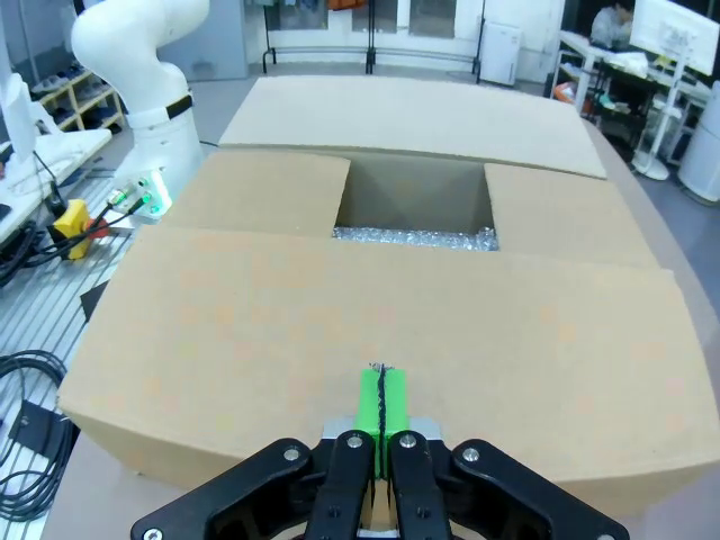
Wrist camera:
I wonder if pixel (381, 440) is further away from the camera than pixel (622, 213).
no

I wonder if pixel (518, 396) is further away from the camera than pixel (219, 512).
yes

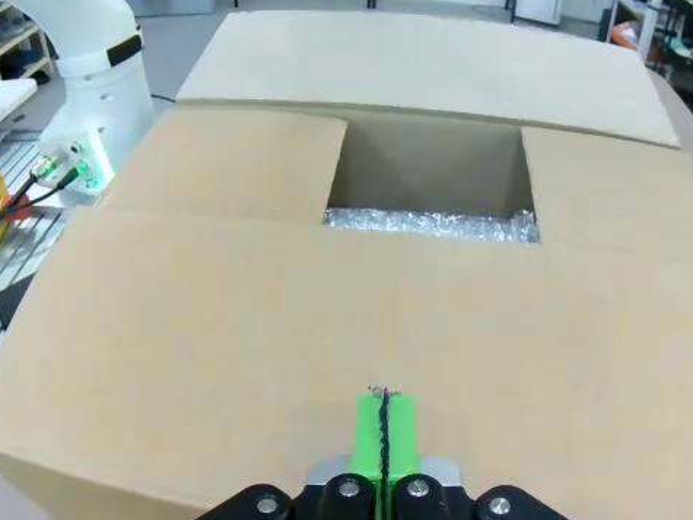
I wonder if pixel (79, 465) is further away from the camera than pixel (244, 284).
no

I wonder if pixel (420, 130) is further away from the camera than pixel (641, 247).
yes

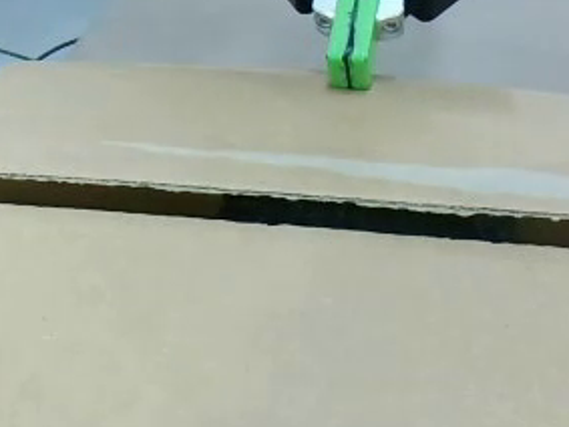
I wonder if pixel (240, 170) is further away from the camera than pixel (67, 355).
yes

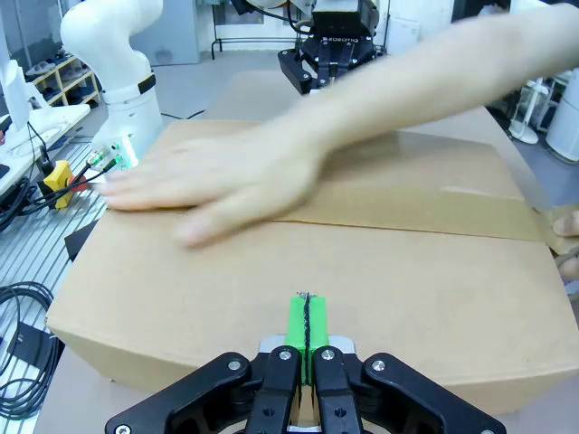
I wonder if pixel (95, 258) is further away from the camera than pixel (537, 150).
no

